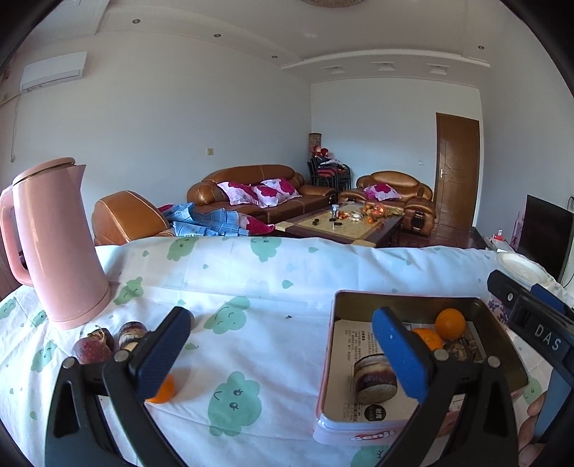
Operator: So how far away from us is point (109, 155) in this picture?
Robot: 162 centimetres
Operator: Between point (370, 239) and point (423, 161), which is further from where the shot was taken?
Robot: point (423, 161)
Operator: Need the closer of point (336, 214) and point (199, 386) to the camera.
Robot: point (199, 386)
